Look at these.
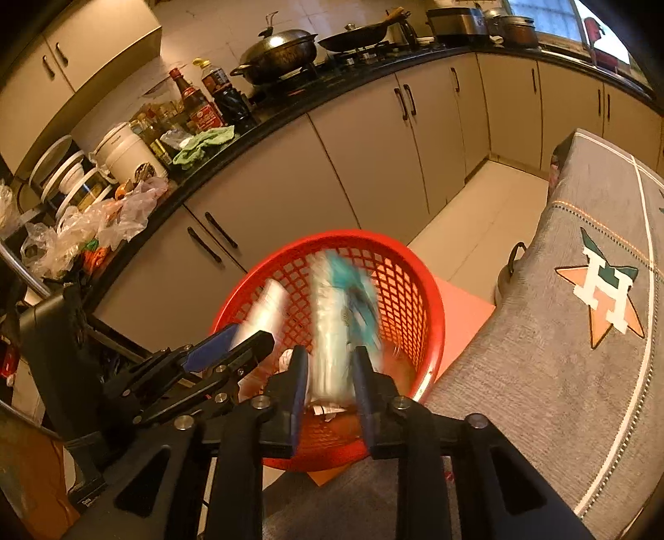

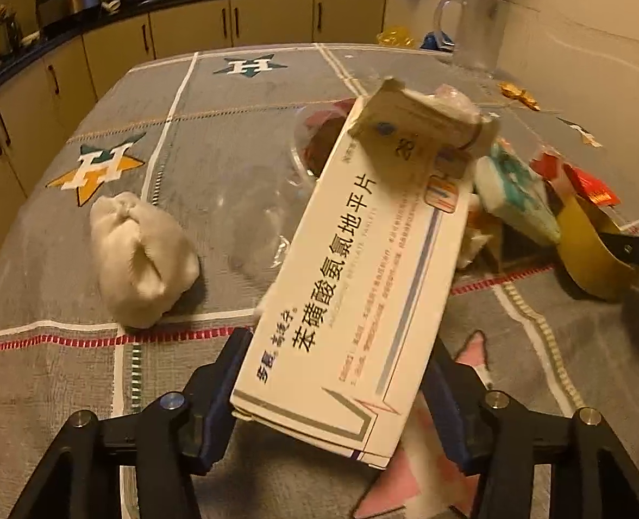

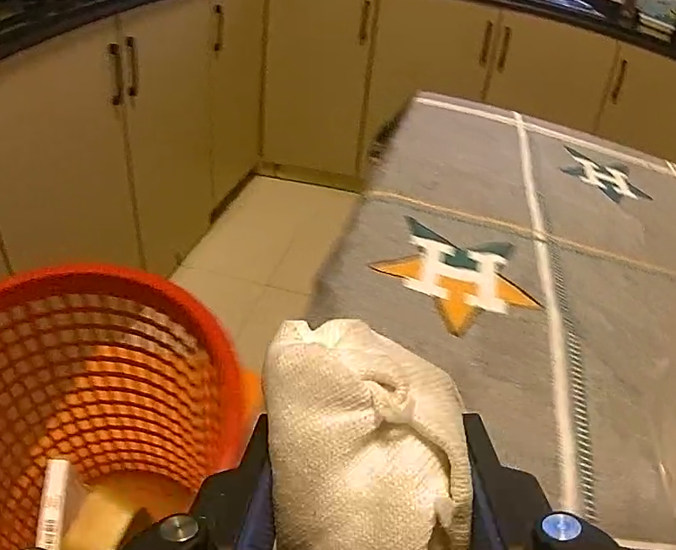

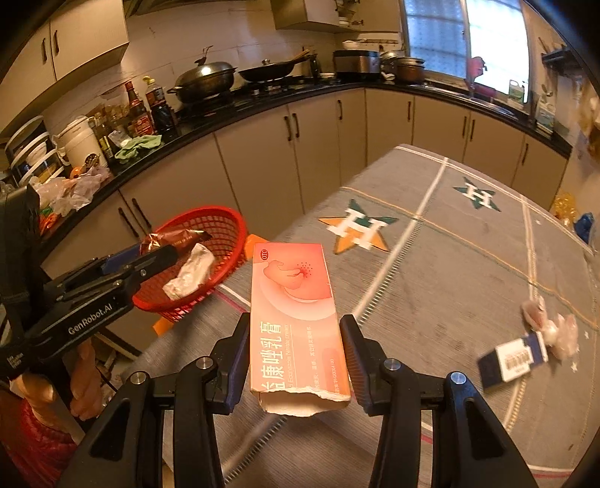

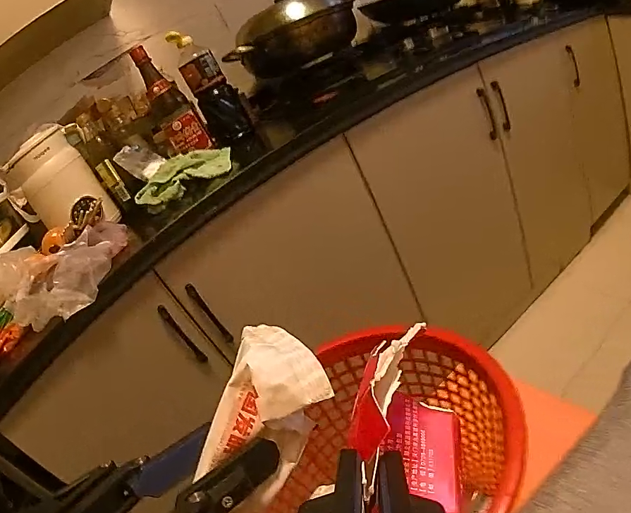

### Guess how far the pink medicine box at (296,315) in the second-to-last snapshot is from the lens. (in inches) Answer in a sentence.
From the lens, the pink medicine box at (296,315) in the second-to-last snapshot is about 4.5 in away.

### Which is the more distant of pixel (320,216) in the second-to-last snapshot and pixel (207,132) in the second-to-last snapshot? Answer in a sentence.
Of pixel (320,216) in the second-to-last snapshot and pixel (207,132) in the second-to-last snapshot, the more remote from the camera is pixel (207,132) in the second-to-last snapshot.

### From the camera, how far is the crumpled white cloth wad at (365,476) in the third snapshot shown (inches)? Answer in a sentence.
The camera is separated from the crumpled white cloth wad at (365,476) in the third snapshot shown by 3.5 in.

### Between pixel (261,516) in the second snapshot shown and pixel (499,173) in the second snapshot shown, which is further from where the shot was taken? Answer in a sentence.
Between pixel (499,173) in the second snapshot shown and pixel (261,516) in the second snapshot shown, the one lying at greater depth is pixel (499,173) in the second snapshot shown.

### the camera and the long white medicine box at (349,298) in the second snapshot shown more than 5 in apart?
No

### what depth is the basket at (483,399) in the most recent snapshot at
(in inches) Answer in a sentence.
The camera is separated from the basket at (483,399) in the most recent snapshot by 9.7 in.

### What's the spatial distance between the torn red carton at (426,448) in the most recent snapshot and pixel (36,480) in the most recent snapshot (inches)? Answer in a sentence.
The distance of the torn red carton at (426,448) in the most recent snapshot from pixel (36,480) in the most recent snapshot is about 31.1 in.

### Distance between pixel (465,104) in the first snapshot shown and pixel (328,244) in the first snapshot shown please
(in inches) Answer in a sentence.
In the real scene, pixel (465,104) in the first snapshot shown and pixel (328,244) in the first snapshot shown are separated by 49.6 in, point to point.

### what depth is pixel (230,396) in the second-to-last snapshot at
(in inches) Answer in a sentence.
Along the camera's viewing axis, pixel (230,396) in the second-to-last snapshot is 2.6 in out.

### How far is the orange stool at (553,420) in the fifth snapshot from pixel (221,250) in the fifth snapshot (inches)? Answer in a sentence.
Taking depth into account, the orange stool at (553,420) in the fifth snapshot and pixel (221,250) in the fifth snapshot are 21.3 in apart.

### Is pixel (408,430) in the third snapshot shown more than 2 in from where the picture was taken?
Yes

